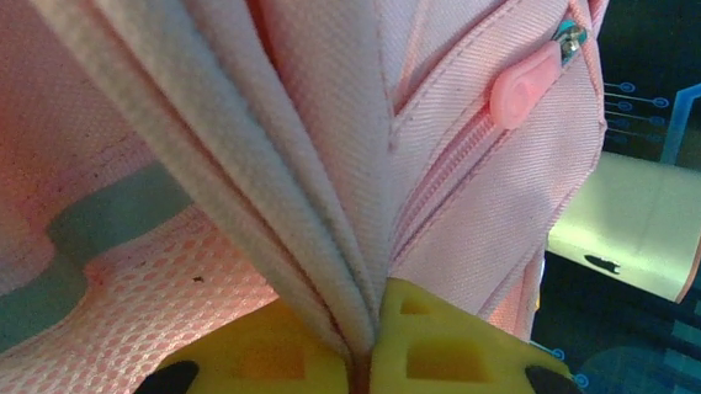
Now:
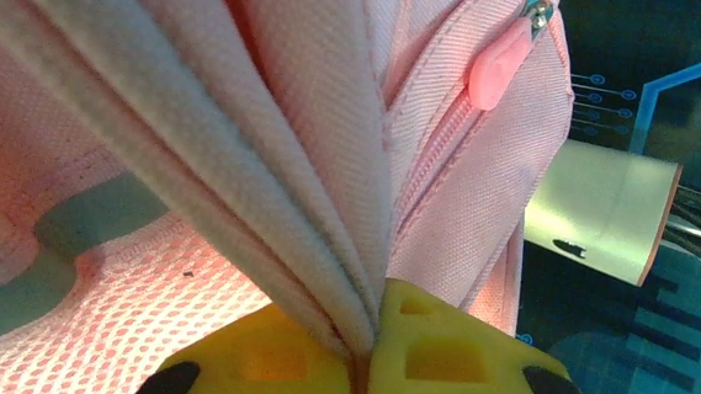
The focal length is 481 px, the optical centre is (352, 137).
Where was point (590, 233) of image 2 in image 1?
[625, 248]
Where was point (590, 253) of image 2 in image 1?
[625, 268]
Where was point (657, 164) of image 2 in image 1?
[695, 176]
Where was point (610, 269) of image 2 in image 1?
[646, 284]
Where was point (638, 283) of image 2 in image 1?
[677, 300]
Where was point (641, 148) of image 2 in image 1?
[674, 156]
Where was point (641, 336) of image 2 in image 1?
[679, 352]
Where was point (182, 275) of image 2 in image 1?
moved
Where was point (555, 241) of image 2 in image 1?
[586, 257]
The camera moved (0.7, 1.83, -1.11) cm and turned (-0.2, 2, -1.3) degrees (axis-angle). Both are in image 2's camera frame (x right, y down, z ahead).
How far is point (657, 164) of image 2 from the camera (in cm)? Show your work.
Match in image 1: (695, 176)
Lens distortion: small
With the camera's turn undone = (695, 176) rotated by (0.2, -2, 1.3) degrees = (669, 181)
Shift in y = 181 − 164 = 17 px
Pixels from centre = 181 − 137 = 44 px
Depth = (focal length × move down − pixels from centre × move ahead) / shift = (481 × 1.83 − 44 × (-1.11)) / 17 = (880.23 − (-48.84)) / 17 = 929.07 / 17 = 54.7 cm
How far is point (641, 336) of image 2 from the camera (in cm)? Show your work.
Match in image 1: (679, 352)
Lens distortion: small
With the camera's turn undone = (679, 352) rotated by (0.2, -2, 1.3) degrees = (650, 352)
Shift in y = 352 − 336 = 16 px
Pixels from centre = 352 − 137 = 215 px
Depth = (focal length × move down − pixels from centre × move ahead) / shift = (481 × 1.83 − 215 × (-1.11)) / 16 = (880.23 − (-238.65)) / 16 = 1118.88 / 16 = 69.9 cm
